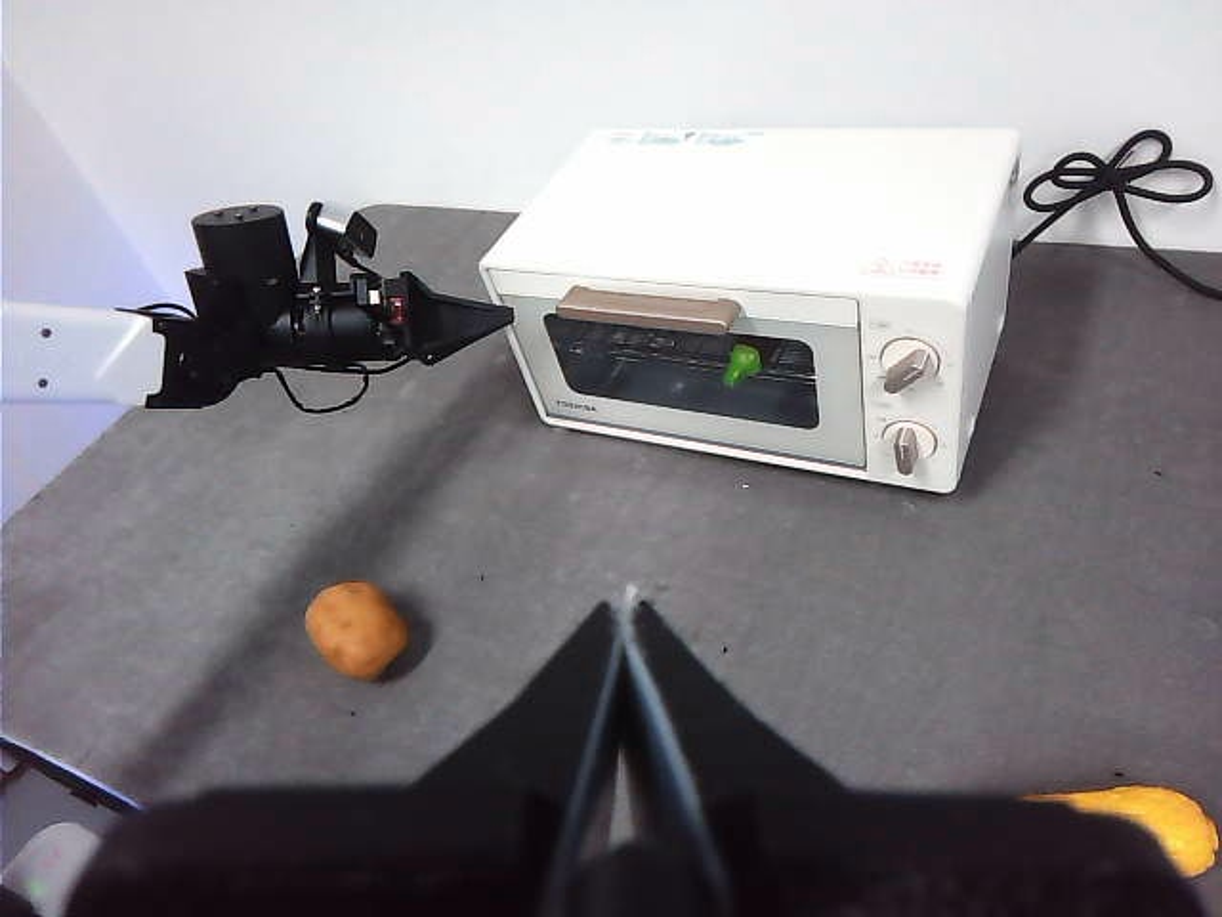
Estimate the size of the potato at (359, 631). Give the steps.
Physical span ≈ 7.7 cm
Endpoints: (320, 592), (389, 661)
Apparent span = √((389 - 320)² + (661 - 592)²) = 98 px
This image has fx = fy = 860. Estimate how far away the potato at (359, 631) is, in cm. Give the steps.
Depth = focal length × physical span / apparent span = 860 × 7.7 / 98 = 67.6 cm
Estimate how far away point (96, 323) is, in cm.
53.1
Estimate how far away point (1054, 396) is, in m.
0.71
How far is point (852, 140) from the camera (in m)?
0.66
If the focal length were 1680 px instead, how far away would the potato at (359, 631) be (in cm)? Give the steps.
Depth = focal length × physical span / apparent span = 1680 × 7.7 / 98 = 132.0 cm
